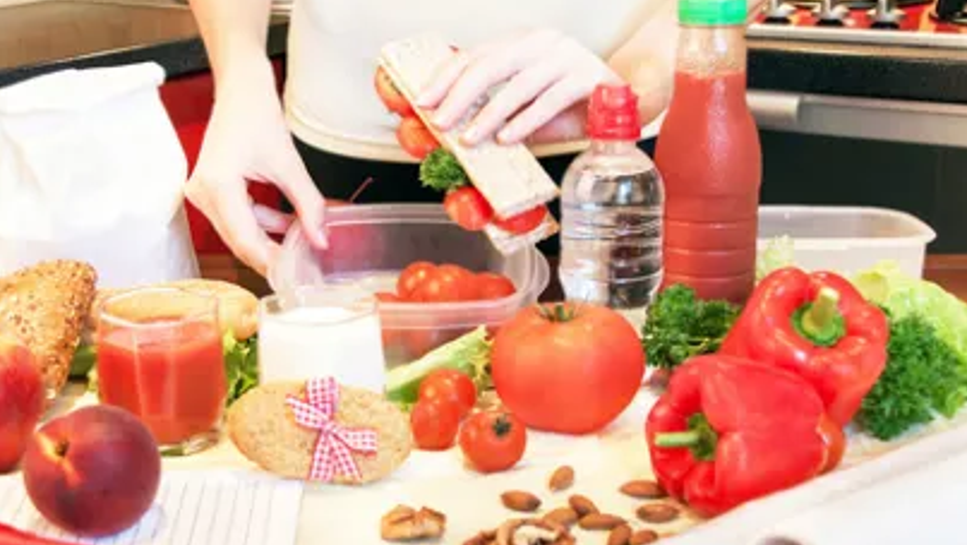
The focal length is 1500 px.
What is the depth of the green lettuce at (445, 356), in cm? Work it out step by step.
Edge pixels: (385, 393), (490, 341)
Actual size ≈ 9.7 cm
Apparent size = √((490 - 385)² + (393 - 341)²) = 117 px
Distance from the camera = focal length × actual size / apparent size = 1500 × 9.7 / 117 = 124.4 cm
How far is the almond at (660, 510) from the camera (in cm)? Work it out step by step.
Edge pixels: (635, 513), (680, 511)
Actual size ≈ 3.0 cm
Apparent size = √((680 - 635)² + (513 - 511)²) = 45 px
Distance from the camera = focal length × actual size / apparent size = 1500 × 3.0 / 45 = 100.0 cm
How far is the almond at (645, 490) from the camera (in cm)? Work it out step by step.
Edge pixels: (619, 489), (663, 489)
Actual size ≈ 3.1 cm
Apparent size = 663 - 619 = 44 px
Distance from the camera = focal length × actual size / apparent size = 1500 × 3.1 / 44 = 105.7 cm
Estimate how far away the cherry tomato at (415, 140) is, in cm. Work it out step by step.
Edge pixels: (402, 117), (432, 152)
Actual size ≈ 4.1 cm
Apparent size = √((432 - 402)² + (152 - 117)²) = 46 px
Distance from the camera = focal length × actual size / apparent size = 1500 × 4.1 / 46 = 133.7 cm
